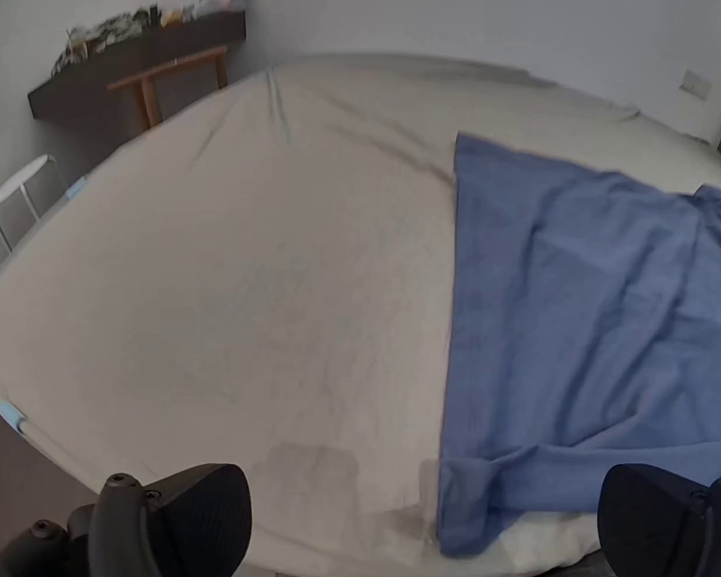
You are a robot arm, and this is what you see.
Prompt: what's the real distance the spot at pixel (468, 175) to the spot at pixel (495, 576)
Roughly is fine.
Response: 41 cm

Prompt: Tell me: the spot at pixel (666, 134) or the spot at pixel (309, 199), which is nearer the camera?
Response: the spot at pixel (309, 199)

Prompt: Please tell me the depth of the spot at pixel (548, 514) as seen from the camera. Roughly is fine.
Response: 15 cm

